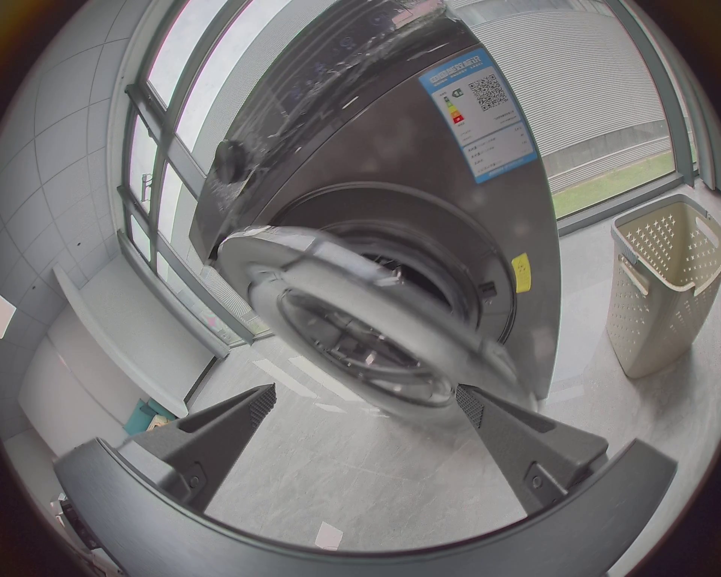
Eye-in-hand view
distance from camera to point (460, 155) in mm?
144
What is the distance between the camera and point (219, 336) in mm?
2713
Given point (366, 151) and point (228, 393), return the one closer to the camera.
point (366, 151)
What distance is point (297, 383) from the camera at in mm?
1143
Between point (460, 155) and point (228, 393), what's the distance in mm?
2484
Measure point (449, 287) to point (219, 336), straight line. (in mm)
3568
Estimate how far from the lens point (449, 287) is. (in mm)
245
